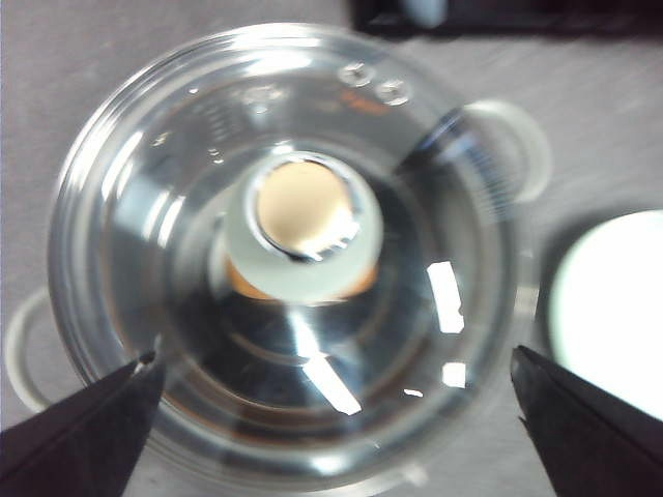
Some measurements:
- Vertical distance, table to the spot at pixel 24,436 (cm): 29
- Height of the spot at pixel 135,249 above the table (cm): 9
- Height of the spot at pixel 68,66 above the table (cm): 0
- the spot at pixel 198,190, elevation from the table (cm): 7
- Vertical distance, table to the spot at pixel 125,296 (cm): 11
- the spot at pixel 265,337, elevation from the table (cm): 3
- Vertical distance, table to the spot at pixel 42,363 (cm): 0
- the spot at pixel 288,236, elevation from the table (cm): 19
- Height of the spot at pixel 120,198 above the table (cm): 12
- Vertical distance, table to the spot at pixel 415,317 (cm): 5
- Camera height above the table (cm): 38
